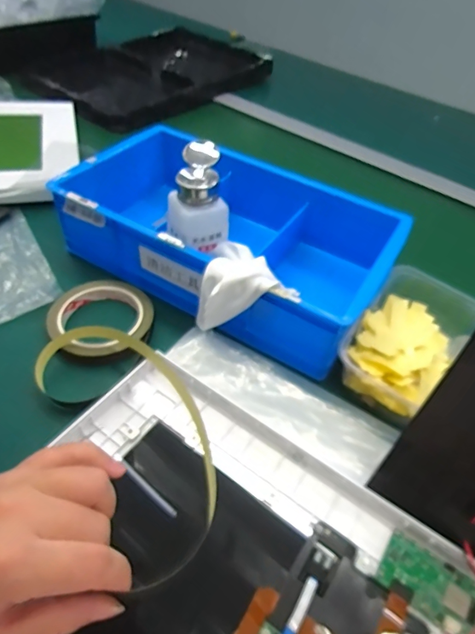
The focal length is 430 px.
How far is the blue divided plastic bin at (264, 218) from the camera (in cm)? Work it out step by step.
Edge pixels: (79, 163), (367, 306)
True size ≈ 37.1 cm
Size in pixels = √((367 - 79)² + (306 - 163)²) = 322 px
Depth = focal length × true size / size in pixels = 430 × 37.1 / 322 = 49.5 cm
